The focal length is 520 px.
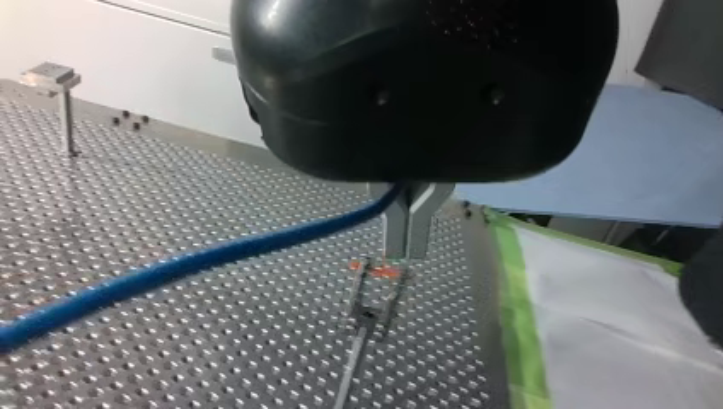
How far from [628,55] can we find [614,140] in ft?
1.537

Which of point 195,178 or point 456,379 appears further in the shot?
point 195,178

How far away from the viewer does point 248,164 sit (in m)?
0.744

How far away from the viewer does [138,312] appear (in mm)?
464

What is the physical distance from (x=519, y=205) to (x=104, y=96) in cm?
100.0

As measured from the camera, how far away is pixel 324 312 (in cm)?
52.2

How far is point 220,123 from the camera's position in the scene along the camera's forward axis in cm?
126.2

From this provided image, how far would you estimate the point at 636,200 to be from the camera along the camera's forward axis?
2.731ft

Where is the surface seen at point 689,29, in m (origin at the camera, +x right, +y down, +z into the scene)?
(0.727, -0.431, 1.169)

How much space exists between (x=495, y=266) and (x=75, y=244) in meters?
0.483

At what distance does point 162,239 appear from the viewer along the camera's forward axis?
1.826 feet

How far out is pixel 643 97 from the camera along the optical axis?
110.6cm

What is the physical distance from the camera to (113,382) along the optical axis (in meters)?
0.398

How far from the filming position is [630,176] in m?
0.880

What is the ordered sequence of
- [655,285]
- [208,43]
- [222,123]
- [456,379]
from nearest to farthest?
[456,379] < [655,285] < [208,43] < [222,123]

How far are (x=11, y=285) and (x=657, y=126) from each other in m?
1.066

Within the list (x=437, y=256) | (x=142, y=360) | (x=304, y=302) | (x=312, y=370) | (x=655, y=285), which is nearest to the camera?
(x=142, y=360)

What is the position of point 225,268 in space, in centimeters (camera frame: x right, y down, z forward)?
(-14.8, 5.0, 54.1)

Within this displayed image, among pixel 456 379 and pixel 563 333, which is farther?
pixel 563 333

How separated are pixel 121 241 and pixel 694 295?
2.501 feet

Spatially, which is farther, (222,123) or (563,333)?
(222,123)

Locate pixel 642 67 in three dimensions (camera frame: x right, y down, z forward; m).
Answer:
(0.684, -0.382, 1.296)

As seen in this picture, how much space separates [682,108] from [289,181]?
0.863 m
